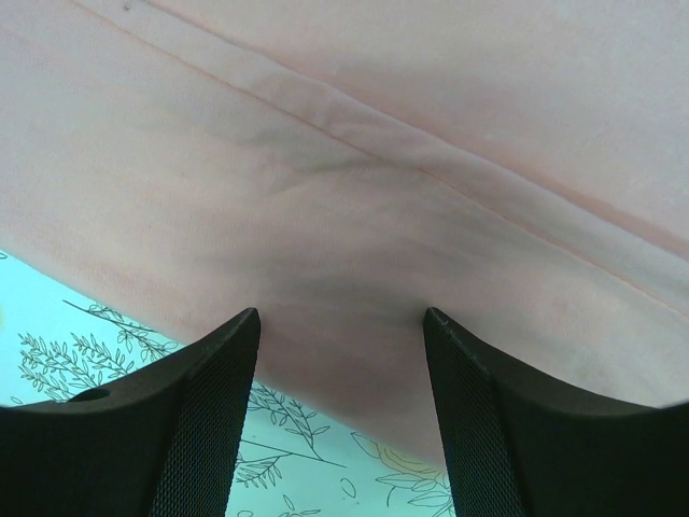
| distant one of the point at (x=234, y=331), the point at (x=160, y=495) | point at (x=234, y=331) |
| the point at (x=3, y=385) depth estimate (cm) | 19.9 |
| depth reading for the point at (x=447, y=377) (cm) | 11.6 |
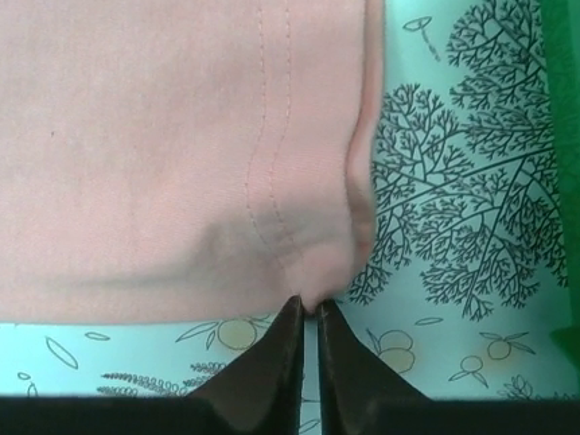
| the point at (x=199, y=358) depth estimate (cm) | 15.9 |
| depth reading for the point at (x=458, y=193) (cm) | 13.7 |
